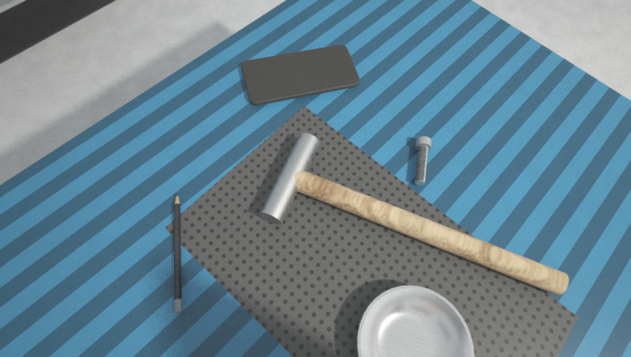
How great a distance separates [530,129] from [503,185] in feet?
0.328

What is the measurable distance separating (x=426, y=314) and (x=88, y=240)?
0.364 metres

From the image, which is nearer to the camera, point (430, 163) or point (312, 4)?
point (430, 163)

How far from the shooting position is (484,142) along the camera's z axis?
0.483 meters

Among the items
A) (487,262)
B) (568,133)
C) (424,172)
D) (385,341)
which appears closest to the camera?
(385,341)

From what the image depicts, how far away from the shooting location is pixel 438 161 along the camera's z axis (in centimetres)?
46.7

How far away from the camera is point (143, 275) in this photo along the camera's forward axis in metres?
0.390

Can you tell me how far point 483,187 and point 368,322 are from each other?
0.717 ft

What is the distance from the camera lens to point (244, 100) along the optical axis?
0.491 m

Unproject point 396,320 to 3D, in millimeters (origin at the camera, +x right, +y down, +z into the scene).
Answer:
(83, 144, 380)

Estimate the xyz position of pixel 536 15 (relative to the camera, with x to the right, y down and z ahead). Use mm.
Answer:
(875, -645, 1482)

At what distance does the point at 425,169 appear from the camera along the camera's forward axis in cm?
44.7

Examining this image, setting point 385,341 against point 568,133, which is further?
point 568,133

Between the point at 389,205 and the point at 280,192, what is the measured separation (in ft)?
0.397

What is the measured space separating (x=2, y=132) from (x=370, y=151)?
1217mm

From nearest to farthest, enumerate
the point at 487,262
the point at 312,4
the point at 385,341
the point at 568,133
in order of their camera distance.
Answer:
the point at 385,341 < the point at 487,262 < the point at 568,133 < the point at 312,4

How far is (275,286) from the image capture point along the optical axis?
1.285 feet

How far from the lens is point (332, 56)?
0.521 m

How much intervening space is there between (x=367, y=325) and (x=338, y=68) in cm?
32.9

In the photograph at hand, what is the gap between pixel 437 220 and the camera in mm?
433

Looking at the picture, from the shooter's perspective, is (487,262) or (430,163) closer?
(487,262)

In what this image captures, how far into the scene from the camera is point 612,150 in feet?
1.604

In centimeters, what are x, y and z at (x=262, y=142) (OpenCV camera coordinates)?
(-6.6, -4.5, 46.6)
